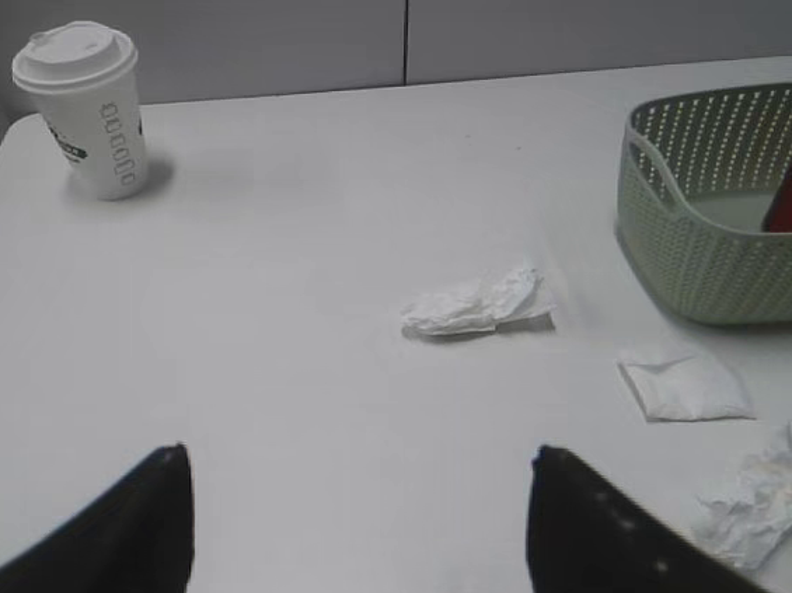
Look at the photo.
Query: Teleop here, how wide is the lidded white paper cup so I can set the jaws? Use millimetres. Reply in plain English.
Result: The physical width of the lidded white paper cup comes out to 74 mm.
